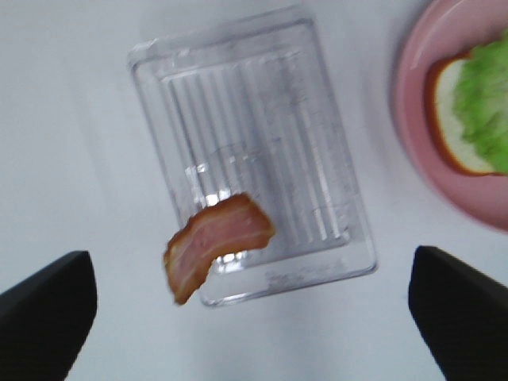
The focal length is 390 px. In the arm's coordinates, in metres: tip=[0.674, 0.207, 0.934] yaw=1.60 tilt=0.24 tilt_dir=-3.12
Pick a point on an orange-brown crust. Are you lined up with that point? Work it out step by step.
Orange-brown crust: at (239, 202)
Spot straight below the gripper: (247, 180)
Offset right in the image: about -0.006 m
Offset up in the image: about -0.017 m
Image right, in the arm's axes = (cos(yaw), sin(yaw)) = (cos(1.60), sin(1.60)) = (-0.029, 1.000)
Image up, in the arm's axes = (-sin(yaw), cos(yaw)) = (-1.000, -0.029)
Move = offset right * image right + offset up * image up = -0.006 * (-0.029, 1.000) + (-0.017) * (-1.000, -0.029) = (0.017, -0.006) m
New position = tip + move = (0.674, 0.207) + (0.017, -0.006) = (0.691, 0.201) m
Distance to move = sqrt(0.017^2 + (-0.006)^2) = 0.018 m
Lined up (within 0.02 m)? 0.018 < 0.02, so yes
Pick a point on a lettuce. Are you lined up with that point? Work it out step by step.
Lettuce: at (480, 106)
Spot straight below the gripper: (247, 180)
Offset right in the image: about 0.171 m
Offset up in the image: about 0.062 m
Image right, in the arm's axes = (cos(yaw), sin(yaw)) = (cos(1.60), sin(1.60)) = (-0.029, 1.000)
Image up, in the arm's axes = (-sin(yaw), cos(yaw)) = (-1.000, -0.029)
Move = offset right * image right + offset up * image up = 0.171 * (-0.029, 1.000) + 0.062 * (-1.000, -0.029) = (-0.067, 0.169) m
New position = tip + move = (0.674, 0.207) + (-0.067, 0.169) = (0.607, 0.376) m
Distance to move = sqrt((-0.067)^2 + 0.169^2) = 0.182 m
Lined up (within 0.02 m)? 0.182 >= 0.02, so no
